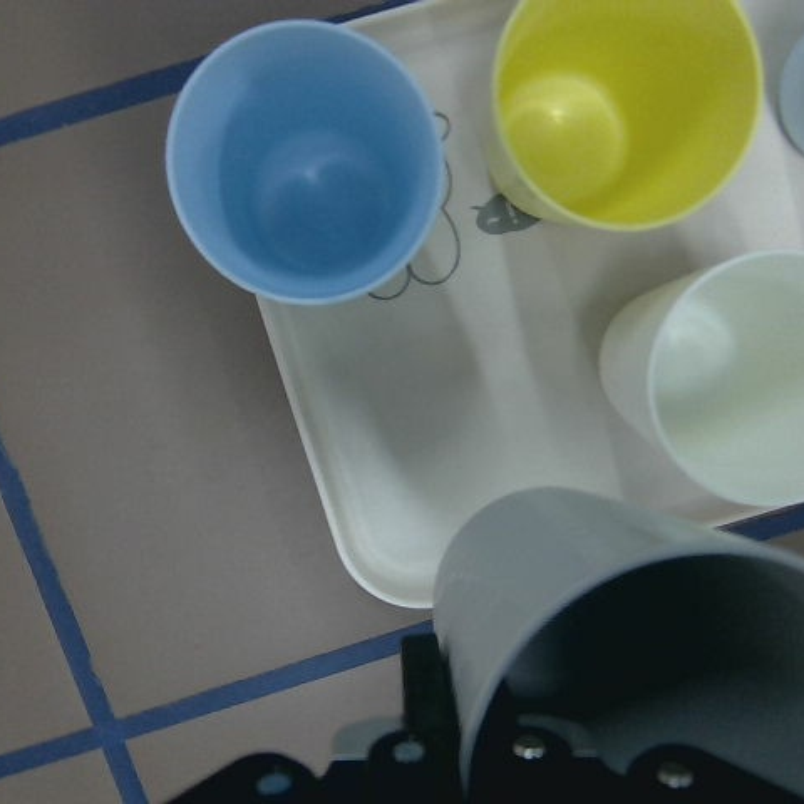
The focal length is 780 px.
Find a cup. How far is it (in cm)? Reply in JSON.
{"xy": [305, 166], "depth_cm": 29.0}
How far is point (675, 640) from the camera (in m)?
0.18
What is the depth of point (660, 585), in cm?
19.1
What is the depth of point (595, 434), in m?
0.31
